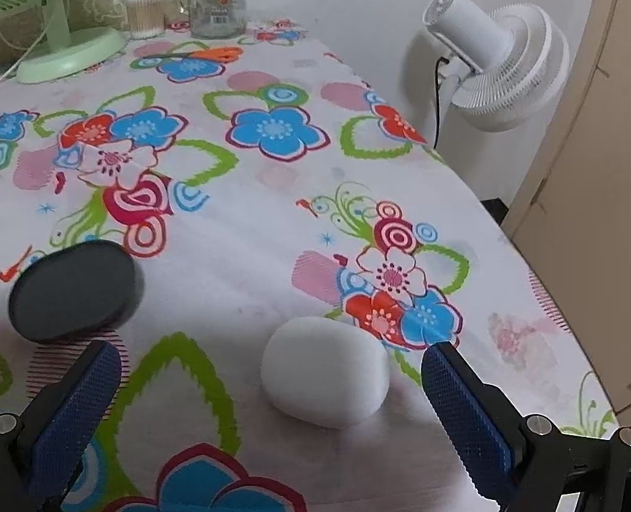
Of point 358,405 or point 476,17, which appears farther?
point 476,17

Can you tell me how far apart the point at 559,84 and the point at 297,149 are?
51.9cm

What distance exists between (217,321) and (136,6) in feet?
1.609

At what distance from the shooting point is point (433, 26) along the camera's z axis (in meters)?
0.529

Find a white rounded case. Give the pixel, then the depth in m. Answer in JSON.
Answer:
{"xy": [325, 371], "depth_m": 0.147}

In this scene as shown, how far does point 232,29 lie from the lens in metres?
0.427

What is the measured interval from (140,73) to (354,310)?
14.05 inches

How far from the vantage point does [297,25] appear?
1.626 ft

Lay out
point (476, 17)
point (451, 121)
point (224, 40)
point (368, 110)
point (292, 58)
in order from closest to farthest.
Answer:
point (368, 110) → point (292, 58) → point (224, 40) → point (476, 17) → point (451, 121)

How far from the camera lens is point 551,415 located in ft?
0.506

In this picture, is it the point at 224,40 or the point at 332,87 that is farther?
the point at 224,40

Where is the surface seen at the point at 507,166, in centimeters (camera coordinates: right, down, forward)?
(64.4, -28.6, 109.9)

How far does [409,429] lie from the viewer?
0.149 meters

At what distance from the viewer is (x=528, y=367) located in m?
0.172

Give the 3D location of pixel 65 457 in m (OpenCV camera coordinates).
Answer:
(-0.060, 0.052, 0.068)

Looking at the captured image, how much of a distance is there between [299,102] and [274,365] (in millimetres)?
250

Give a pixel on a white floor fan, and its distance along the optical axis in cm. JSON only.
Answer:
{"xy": [498, 68], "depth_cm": 54.4}

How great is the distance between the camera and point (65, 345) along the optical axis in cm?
15.1

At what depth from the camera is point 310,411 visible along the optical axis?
142mm
